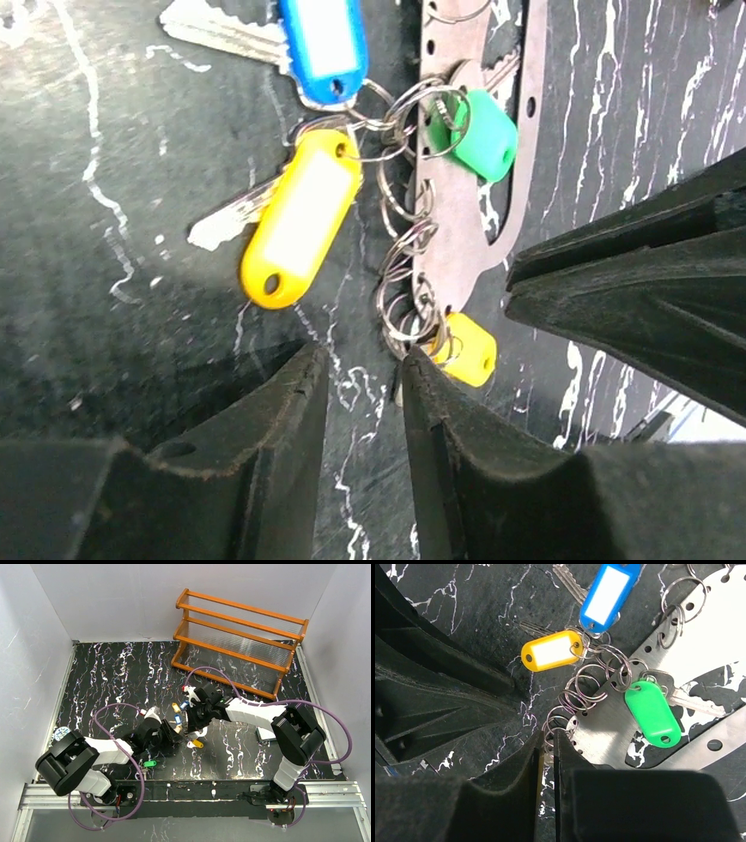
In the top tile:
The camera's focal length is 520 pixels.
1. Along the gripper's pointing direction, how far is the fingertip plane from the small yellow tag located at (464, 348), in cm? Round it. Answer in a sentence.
Depth-wise, along the approach, the small yellow tag located at (464, 348) lies in front of the fingers by 3 cm.
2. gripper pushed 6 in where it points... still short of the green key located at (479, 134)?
No.
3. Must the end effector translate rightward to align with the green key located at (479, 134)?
Yes.
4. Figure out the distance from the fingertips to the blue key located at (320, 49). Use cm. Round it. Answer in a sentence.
The distance from the fingertips to the blue key located at (320, 49) is 8 cm.
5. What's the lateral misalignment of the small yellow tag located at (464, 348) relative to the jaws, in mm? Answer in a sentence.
The horizontal offset in the image from the tool tip to the small yellow tag located at (464, 348) is 38 mm to the right.
